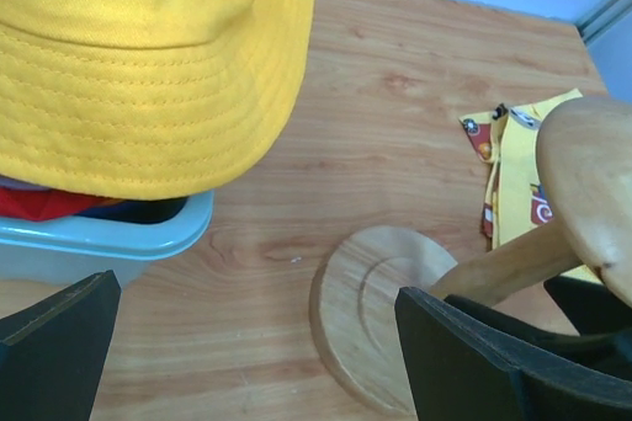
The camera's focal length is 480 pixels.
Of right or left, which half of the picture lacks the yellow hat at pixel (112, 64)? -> right
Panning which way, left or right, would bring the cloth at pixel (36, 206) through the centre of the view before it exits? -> left
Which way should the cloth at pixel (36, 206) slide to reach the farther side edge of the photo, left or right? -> right
